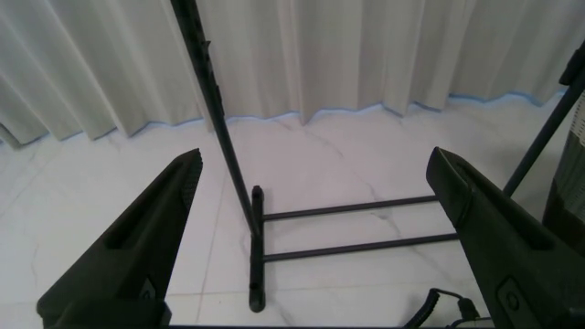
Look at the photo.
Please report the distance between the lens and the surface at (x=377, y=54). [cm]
118.2 cm

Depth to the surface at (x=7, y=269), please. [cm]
89.1 cm

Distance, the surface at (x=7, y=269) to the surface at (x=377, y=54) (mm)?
1466 mm

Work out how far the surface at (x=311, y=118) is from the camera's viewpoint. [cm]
132.1 cm

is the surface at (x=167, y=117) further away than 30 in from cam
yep

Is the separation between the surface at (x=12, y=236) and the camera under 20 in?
nope

